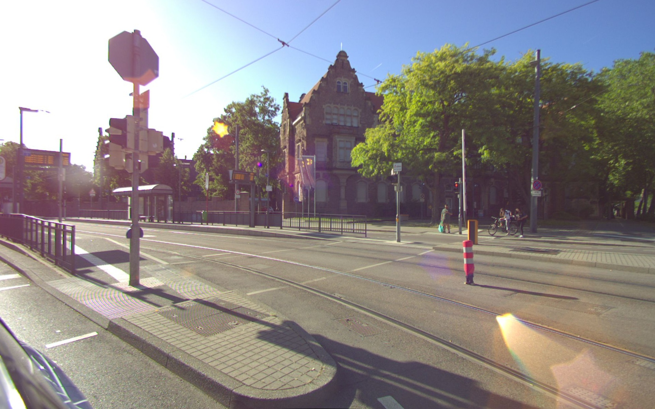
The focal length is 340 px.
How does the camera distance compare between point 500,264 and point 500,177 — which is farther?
point 500,177

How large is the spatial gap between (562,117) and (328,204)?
25097 mm

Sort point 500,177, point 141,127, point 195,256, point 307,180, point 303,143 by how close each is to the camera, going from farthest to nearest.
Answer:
1. point 500,177
2. point 303,143
3. point 307,180
4. point 195,256
5. point 141,127

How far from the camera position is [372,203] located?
4418 centimetres

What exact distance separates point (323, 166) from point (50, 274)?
35.7m

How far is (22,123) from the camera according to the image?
39.0ft

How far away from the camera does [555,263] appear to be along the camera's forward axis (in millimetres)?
8325

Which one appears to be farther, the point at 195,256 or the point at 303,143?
the point at 303,143

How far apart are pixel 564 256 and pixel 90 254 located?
1262 centimetres

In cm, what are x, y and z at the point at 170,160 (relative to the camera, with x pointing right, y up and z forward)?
(-2313, 635, 5164)

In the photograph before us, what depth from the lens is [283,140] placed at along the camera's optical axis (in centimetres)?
4967

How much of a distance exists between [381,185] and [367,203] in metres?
3.52

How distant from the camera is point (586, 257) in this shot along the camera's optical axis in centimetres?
849

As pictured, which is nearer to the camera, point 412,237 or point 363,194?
point 412,237

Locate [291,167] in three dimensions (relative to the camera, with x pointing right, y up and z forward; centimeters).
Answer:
(-425, 477, 4702)

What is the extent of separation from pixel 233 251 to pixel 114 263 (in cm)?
362

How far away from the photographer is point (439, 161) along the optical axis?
79.2ft

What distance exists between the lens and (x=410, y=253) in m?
10.5

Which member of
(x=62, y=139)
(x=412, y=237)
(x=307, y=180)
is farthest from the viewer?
(x=307, y=180)

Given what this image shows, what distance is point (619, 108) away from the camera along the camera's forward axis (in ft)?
99.7

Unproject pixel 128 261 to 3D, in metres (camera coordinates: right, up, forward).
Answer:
(-4.80, -1.42, 8.45)

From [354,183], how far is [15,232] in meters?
35.0

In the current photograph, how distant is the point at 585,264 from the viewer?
327 inches
